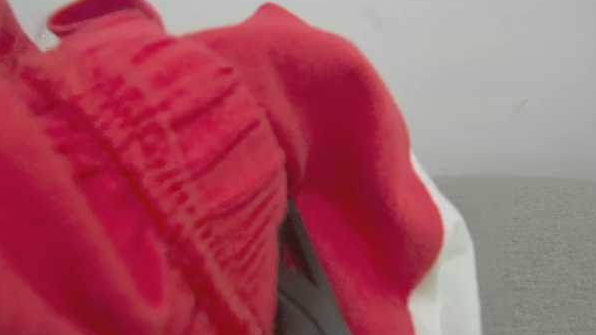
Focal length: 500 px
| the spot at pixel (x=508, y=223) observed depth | 37.3 centimetres |
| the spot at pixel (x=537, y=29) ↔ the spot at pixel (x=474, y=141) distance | 13.2 centimetres |
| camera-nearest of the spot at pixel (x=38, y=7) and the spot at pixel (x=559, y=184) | The spot at pixel (x=559, y=184) |
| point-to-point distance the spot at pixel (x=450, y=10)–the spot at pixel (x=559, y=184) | 19.5 centimetres |
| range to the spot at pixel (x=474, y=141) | 56.9 centimetres |
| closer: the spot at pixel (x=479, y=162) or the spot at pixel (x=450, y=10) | The spot at pixel (x=450, y=10) |
